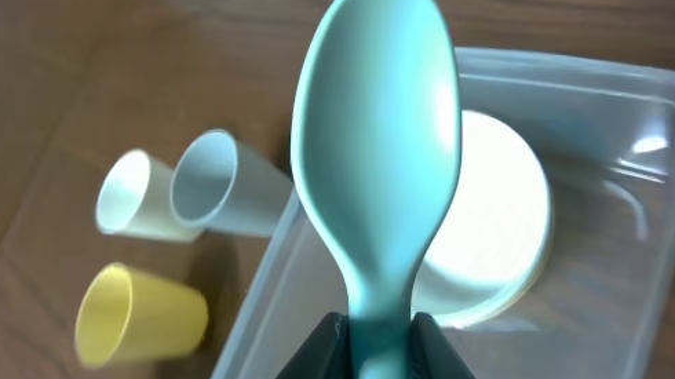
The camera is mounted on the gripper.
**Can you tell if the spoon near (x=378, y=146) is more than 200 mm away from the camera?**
nope

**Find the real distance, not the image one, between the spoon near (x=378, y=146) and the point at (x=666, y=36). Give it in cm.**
26.6 cm

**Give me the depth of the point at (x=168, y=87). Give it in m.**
0.616 m

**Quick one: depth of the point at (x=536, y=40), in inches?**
12.2 in

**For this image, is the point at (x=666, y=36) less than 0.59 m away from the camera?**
yep

